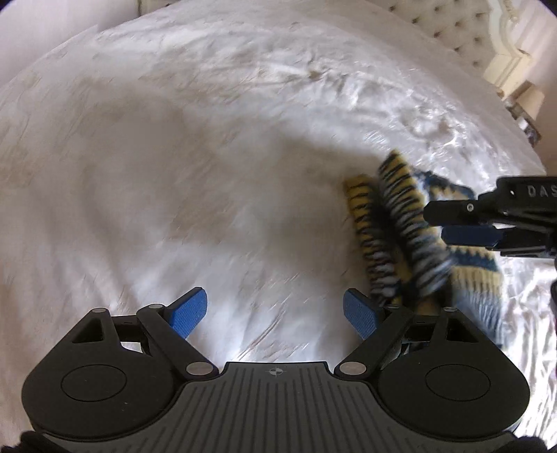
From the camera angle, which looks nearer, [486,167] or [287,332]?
[287,332]

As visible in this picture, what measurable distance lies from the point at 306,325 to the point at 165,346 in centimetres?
13.7

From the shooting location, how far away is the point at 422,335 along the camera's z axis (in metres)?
0.08

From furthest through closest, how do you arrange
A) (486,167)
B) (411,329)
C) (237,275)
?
(486,167)
(237,275)
(411,329)

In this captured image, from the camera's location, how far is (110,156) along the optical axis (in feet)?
0.66

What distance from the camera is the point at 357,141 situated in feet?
1.02

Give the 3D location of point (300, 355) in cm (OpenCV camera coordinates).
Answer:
(1.6, 9.5, 17.5)

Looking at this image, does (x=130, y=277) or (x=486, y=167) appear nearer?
(x=130, y=277)

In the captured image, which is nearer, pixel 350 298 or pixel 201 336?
pixel 350 298

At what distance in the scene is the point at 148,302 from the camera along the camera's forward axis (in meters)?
0.16

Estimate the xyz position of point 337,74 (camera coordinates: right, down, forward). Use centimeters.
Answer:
(10.8, -28.6, 41.0)

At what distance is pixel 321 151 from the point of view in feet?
0.92

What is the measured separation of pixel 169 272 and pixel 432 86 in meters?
0.85

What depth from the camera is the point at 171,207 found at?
199mm

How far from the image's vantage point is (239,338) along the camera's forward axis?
0.557ft

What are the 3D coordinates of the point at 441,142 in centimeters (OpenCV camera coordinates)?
(31.7, -16.6, 40.9)

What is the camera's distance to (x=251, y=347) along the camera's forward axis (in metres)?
0.17

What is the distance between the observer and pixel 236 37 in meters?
0.40

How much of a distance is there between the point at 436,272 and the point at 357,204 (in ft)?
0.34

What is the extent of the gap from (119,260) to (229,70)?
303mm

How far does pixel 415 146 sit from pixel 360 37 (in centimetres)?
56.6

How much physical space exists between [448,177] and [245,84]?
1.142ft

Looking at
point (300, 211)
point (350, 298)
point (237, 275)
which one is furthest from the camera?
point (300, 211)
